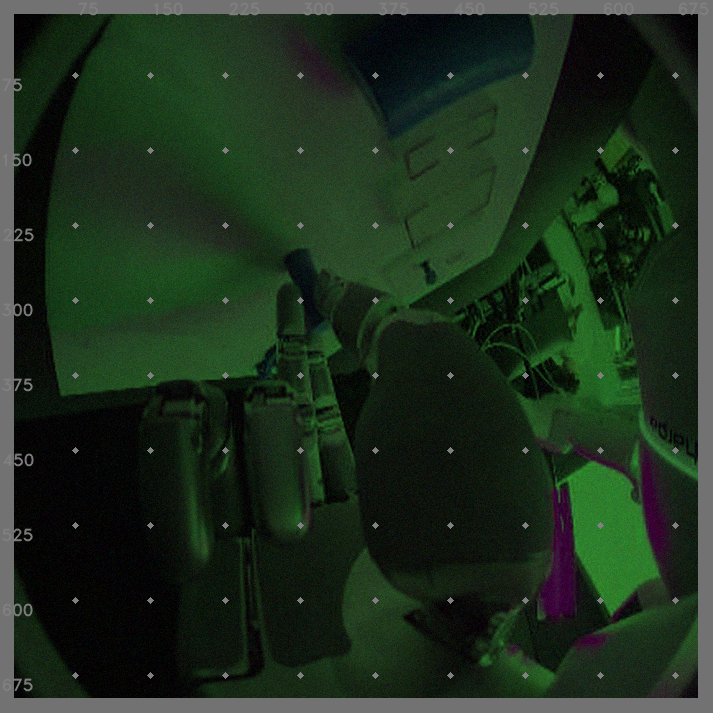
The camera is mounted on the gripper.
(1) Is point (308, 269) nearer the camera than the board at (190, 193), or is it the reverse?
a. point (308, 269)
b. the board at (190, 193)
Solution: b. the board at (190, 193)
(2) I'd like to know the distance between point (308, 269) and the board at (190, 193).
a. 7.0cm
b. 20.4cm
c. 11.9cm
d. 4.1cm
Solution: a. 7.0cm
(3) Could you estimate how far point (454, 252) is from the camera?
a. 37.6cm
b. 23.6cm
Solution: b. 23.6cm
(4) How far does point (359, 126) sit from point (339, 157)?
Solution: 1.6cm
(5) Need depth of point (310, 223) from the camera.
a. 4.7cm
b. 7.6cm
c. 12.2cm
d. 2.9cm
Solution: c. 12.2cm
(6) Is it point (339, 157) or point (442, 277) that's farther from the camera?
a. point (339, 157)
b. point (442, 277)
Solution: b. point (442, 277)
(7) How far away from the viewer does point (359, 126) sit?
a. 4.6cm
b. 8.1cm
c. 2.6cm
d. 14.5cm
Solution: b. 8.1cm
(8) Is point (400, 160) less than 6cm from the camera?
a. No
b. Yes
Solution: a. No
